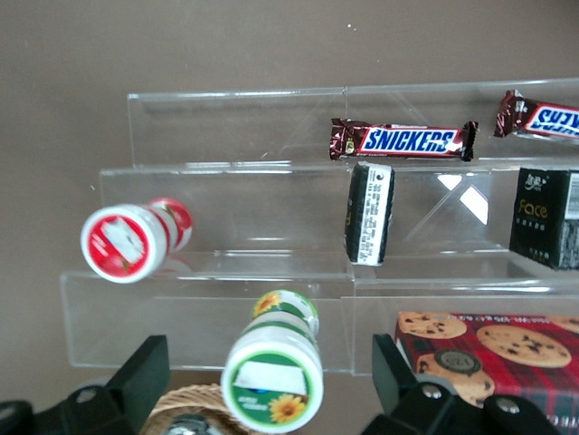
Depth to pixel 314,308, please.
[a] 2258 mm
[b] 257 mm
[c] 531 mm
[d] 1095 mm
b
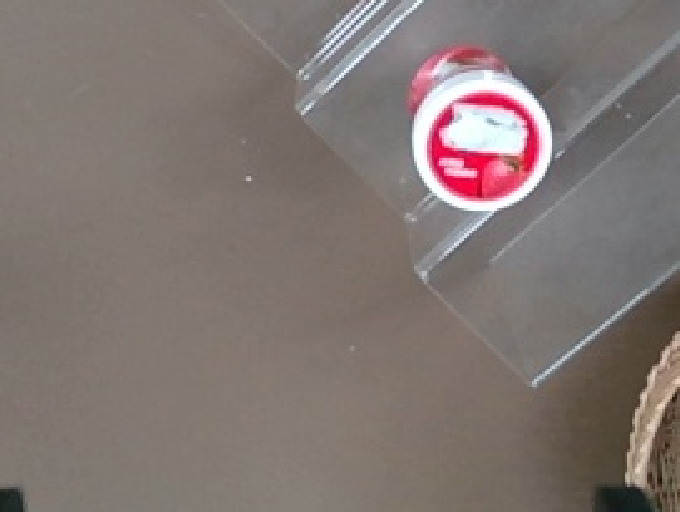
Depth to pixel 196,139, please.
[a] 556 mm
[b] 281 mm
[c] 1099 mm
a
